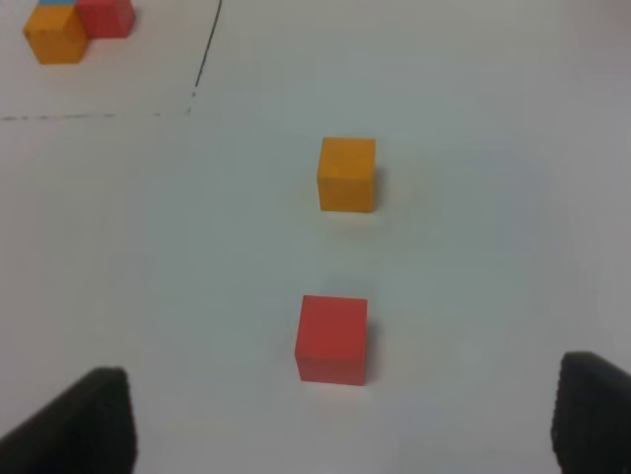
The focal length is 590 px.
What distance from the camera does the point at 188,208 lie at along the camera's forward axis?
18.77 inches

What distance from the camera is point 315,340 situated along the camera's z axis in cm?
35.2

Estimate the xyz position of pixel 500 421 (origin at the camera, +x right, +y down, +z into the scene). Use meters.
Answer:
(0.112, 0.108, 0.359)

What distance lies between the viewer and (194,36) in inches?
24.32

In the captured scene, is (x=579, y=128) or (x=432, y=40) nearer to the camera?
(x=579, y=128)

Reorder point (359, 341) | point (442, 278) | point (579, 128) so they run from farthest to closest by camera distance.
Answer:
point (579, 128)
point (442, 278)
point (359, 341)

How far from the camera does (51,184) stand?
50.3cm

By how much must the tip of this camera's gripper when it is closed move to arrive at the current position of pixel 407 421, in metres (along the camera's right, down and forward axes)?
(0.053, 0.079, 0.243)

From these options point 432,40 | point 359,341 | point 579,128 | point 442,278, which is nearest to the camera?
point 359,341

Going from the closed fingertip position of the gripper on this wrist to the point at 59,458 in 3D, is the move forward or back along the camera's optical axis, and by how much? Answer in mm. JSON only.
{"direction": "back", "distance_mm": 31}

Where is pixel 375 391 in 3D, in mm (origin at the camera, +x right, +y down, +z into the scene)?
(39, 95, 376)

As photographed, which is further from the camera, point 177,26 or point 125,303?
point 177,26

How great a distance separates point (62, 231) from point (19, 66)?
0.236 metres

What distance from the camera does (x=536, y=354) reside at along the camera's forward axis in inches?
15.12

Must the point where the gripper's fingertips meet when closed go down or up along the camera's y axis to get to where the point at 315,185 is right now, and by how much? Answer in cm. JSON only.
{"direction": "up", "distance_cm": 7.6}

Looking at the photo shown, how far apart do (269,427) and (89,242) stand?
208 mm

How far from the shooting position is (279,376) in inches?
15.18

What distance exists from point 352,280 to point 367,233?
4.4cm

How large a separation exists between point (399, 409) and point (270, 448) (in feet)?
0.269

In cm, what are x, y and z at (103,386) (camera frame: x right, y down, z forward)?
(-3.7, 2.5, 10.5)

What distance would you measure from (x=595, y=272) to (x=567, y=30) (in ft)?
0.933

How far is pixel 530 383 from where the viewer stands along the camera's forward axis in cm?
37.2

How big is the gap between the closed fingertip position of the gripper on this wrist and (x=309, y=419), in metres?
0.260

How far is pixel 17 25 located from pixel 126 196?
0.305 metres

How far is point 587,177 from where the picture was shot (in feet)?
1.541

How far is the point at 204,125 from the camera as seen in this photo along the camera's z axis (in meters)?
0.535

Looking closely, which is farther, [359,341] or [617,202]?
[617,202]
